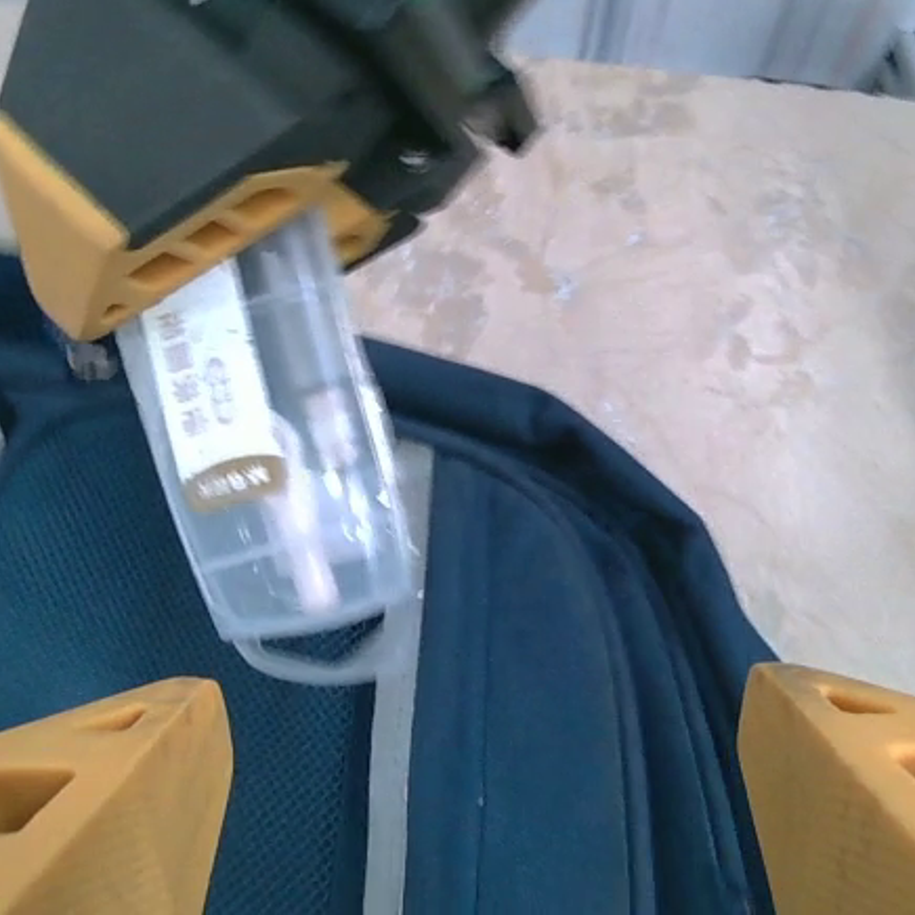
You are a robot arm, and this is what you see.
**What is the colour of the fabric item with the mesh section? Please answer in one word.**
Blue

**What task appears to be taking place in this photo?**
Handling a clear plastic container

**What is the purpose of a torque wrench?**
A torque wrench is used to tighten a fastener to a specified torque.

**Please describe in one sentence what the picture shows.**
A gripper with orange-yellow fingers holds a clear plastic container with a label above a dark blue fabric item with a mesh section, which rests on a pale, mottled surface.

**Must the jaws be moved left so they line up with the blue cloth seen at (542,624)? Write 1 for yes and 0 for no.**
0

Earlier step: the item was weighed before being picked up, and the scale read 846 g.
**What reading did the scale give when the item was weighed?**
846 g

